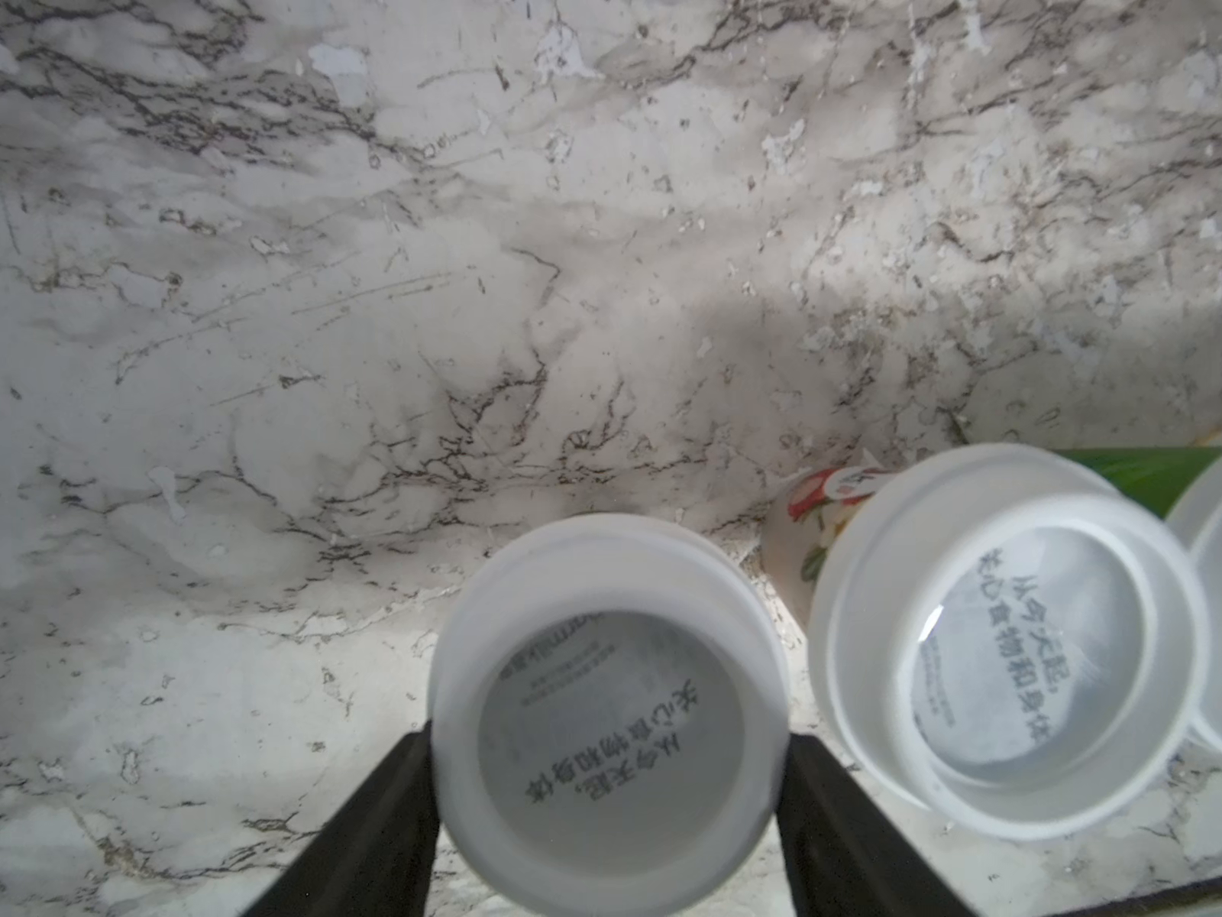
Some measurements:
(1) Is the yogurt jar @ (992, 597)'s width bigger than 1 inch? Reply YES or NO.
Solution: YES
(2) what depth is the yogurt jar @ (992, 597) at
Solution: 3.6 inches
